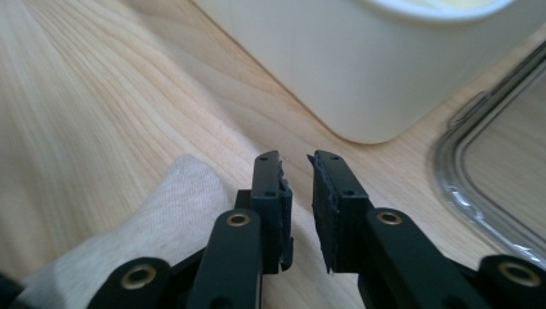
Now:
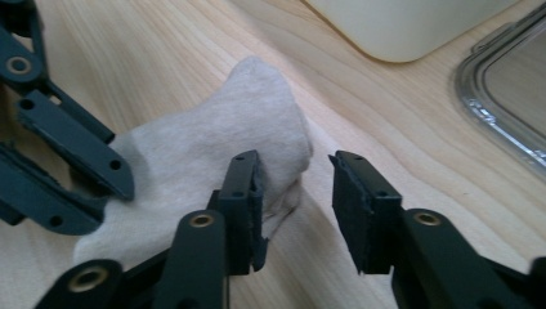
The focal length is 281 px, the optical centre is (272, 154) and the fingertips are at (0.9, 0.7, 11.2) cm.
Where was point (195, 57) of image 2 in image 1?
[151, 146]
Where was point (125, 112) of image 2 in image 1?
[67, 222]
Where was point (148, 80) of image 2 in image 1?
[97, 178]
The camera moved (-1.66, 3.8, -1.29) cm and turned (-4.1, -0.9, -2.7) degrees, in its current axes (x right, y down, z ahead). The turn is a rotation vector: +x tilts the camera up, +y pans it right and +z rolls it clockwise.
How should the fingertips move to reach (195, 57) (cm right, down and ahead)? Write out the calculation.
Match in image 1: (151, 146)
Lens distortion: small
With the camera's turn undone = (151, 146) rotated by (4.1, 0.9, 2.7) degrees = (157, 120)
Disparity in y = 120 - 57 = 63 px
Pixels from centre = 120 - 154 = -34 px
Depth = (focal length * move down - pixels from centre * move ahead) / disparity = (281 * 3.8 - (-34) * (-1.29)) / 63 = (1067.8 - 43.86) / 63 = 1023.94 / 63 = 16.3 cm
Right of the camera = (x - centre x) * depth / focal length = (195 - 272) * 16.3 / 281 = -4.5 cm
Down from the camera = (y - centre y) * depth / focal length = (57 - 154) * 16.3 / 281 = -5.6 cm
From the fingertips = (right, down, depth) - fingertips = (-4.5, -5.6, 16.3) - (0.9, 0.7, 11.2) = (-5.4, -6.3, 5.1) cm
Is that point where the fingertips would close? no
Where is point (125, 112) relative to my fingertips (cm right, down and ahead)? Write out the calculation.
Match in image 1: (67, 222)
Lens distortion: small
With the camera's turn undone = (67, 222) rotated by (4.1, 0.9, 2.7) degrees = (74, 191)
Disparity in y = 191 - 112 = 79 px
Pixels from centre = 191 - 154 = 37 px
Depth = (focal length * move down - pixels from centre * move ahead) / disparity = (281 * 3.8 - 37 * (-1.29)) / 79 = (1067.8 - (-47.73)) / 79 = 1115.53 / 79 = 14.1 cm
Right of the camera = (x - centre x) * depth / focal length = (125 - 272) * 14.1 / 281 = -7.4 cm
Down from the camera = (y - centre y) * depth / focal length = (112 - 154) * 14.1 / 281 = -2.1 cm
From the fingertips = (right, down, depth) - fingertips = (-7.4, -2.1, 14.1) - (0.9, 0.7, 11.2) = (-8.3, -2.8, 2.9) cm
Is that point where the fingertips would close? no
